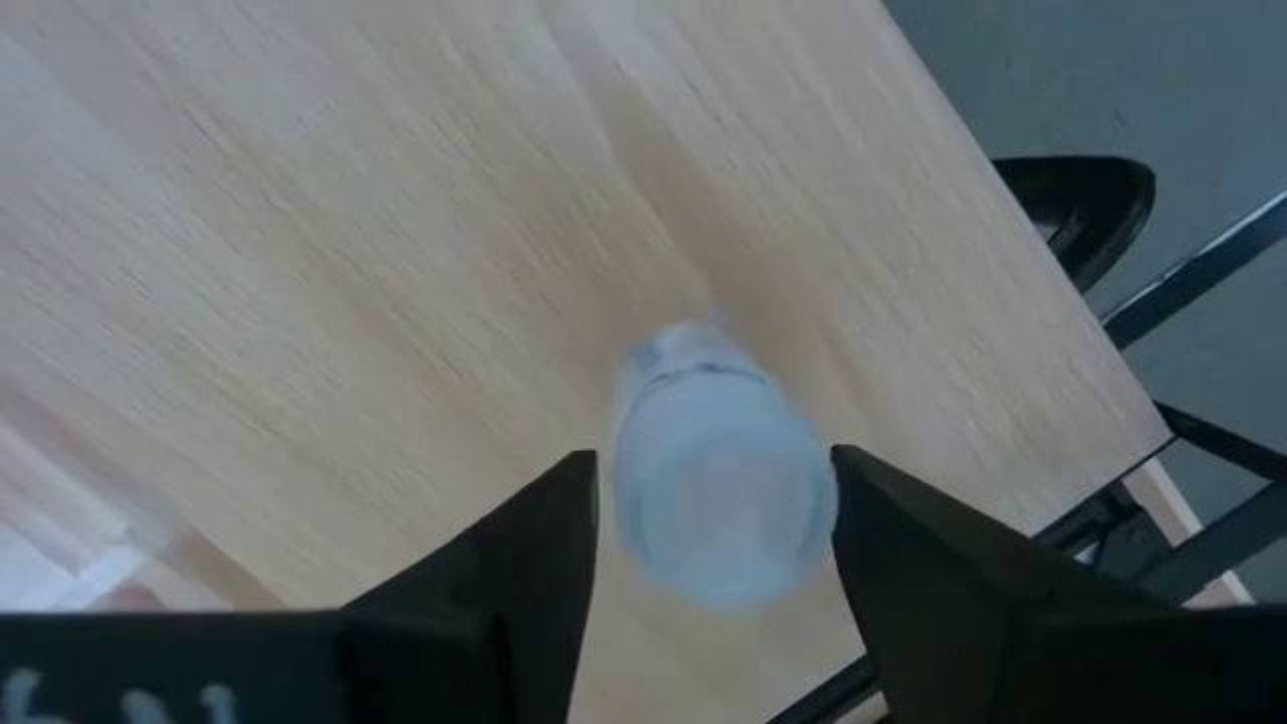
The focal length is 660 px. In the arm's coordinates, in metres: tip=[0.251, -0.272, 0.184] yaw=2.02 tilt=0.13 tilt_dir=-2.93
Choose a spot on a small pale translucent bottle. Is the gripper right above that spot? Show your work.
Small pale translucent bottle: pixel (718, 473)
Going straight down, the gripper lands at: (712, 480)
Offset right in the image: about -0.001 m
Offset up in the image: about 0.008 m
Image right, in the arm's axes = (cos(yaw), sin(yaw)) = (cos(2.02), sin(2.02)) = (-0.434, 0.901)
Image up, in the arm's axes = (-sin(yaw), cos(yaw)) = (-0.901, -0.434)
Move = offset right * image right + offset up * image up = -0.001 * (-0.434, 0.901) + 0.008 * (-0.901, -0.434) = (-0.007, -0.004) m
Goal = tip + move = (0.251, -0.272) + (-0.007, -0.004) = (0.244, -0.276) m
Distance to move = sqrt((-0.007)^2 + (-0.004)^2) = 0.008 m
Lined up (within 0.02 m)? 0.008 < 0.02, so yes
